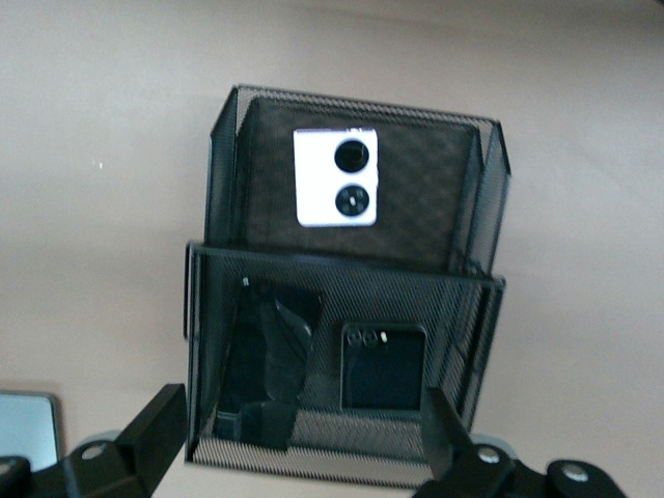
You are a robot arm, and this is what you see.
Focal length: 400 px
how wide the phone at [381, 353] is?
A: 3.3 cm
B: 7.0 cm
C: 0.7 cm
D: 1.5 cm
B: 7.0 cm
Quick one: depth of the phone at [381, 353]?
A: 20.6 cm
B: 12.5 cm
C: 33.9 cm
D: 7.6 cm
C: 33.9 cm
